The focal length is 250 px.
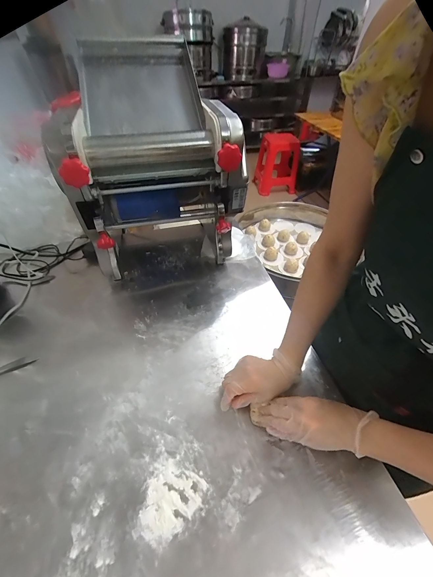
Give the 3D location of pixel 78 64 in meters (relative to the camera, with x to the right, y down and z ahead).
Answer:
(-0.300, -0.485, 0.550)

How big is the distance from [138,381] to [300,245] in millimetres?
899

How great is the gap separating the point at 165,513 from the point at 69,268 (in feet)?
2.075

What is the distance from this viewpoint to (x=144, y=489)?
379 mm

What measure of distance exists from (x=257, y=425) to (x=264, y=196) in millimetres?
2382

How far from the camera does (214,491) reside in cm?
37.7

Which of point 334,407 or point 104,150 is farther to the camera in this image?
point 104,150

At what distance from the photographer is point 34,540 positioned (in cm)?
34.3

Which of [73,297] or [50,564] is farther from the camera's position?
[73,297]

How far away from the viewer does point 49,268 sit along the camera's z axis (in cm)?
70.2

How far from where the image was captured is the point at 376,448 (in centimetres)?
35.2

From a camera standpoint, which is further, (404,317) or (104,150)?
(104,150)

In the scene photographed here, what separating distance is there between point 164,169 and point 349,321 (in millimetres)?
448

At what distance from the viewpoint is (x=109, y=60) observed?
574 millimetres

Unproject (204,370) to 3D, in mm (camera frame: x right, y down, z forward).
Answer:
(-23, 164, 508)

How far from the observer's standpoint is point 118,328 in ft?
2.017

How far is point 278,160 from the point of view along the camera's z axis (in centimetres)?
240.8

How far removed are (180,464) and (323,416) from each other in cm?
23.4

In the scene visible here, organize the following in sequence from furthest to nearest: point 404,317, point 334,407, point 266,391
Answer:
point 266,391 > point 334,407 > point 404,317

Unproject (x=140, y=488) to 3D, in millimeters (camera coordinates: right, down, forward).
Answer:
(-113, 300, 380)

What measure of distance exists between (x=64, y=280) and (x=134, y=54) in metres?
0.585

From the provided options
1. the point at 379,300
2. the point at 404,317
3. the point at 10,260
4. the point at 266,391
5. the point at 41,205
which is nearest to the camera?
the point at 404,317

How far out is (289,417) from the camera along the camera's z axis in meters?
0.390
